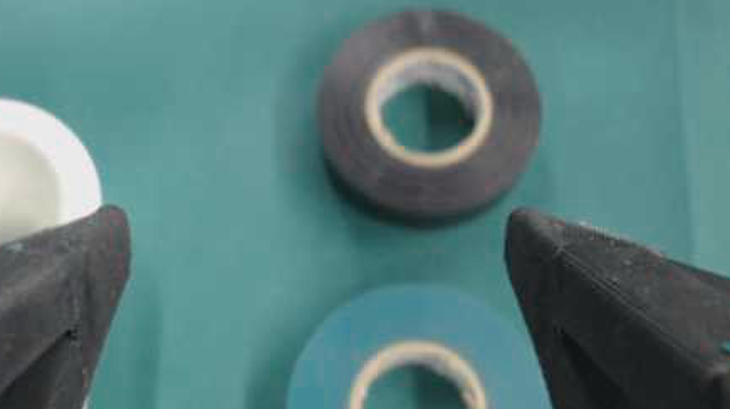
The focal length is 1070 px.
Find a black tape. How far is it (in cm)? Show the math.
Position in the image: (400, 44)
Endpoints: (318, 114), (539, 114)
Apparent size = 539 − 318 = 221 px
Physical size ≈ 6.6 cm
Distance = focal length × physical size / apparent size = 1070 × 6.6 / 221 = 32.0 cm
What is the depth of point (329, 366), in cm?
29.8
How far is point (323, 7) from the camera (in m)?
0.352
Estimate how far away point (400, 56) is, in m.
0.327
